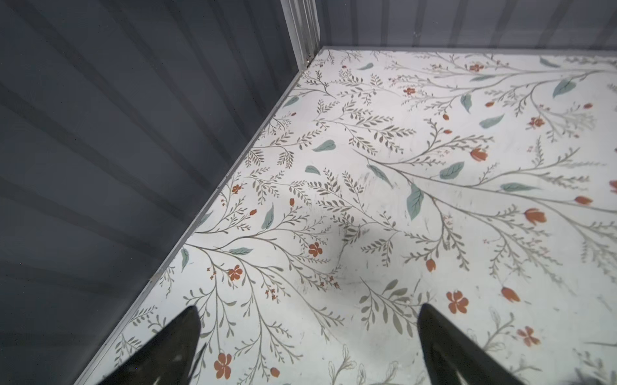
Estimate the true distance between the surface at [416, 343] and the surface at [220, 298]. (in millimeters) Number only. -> 185
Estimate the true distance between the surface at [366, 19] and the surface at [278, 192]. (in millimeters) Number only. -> 347
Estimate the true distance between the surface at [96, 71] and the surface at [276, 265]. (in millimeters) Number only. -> 265
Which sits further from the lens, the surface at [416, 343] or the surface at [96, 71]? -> surface at [96, 71]
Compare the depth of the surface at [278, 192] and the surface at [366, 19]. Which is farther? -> surface at [366, 19]
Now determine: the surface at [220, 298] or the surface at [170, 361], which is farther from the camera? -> surface at [220, 298]
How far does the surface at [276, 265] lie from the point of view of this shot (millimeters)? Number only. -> 231
